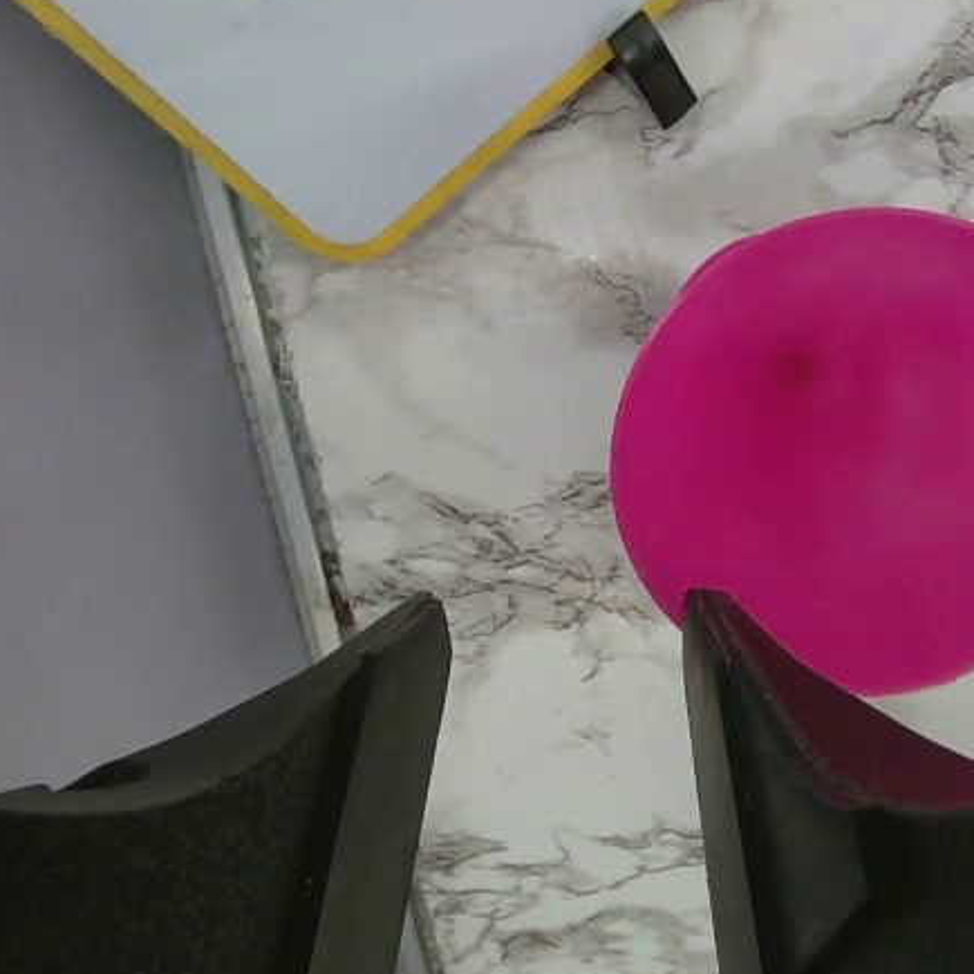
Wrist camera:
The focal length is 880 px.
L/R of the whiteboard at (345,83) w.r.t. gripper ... Left
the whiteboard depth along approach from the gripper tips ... 164 millimeters
